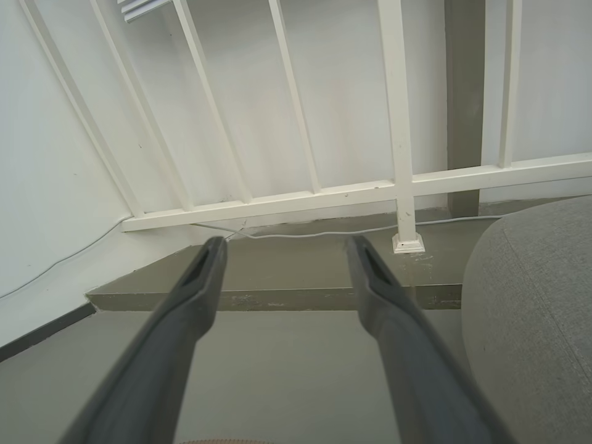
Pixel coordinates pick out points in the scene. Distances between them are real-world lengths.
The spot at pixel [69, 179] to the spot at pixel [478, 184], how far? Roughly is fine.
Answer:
Around 1.05 m, point to point.
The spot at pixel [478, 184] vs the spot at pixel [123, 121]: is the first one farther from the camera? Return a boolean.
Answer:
False
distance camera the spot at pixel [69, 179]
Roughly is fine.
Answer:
0.81 m from the camera.
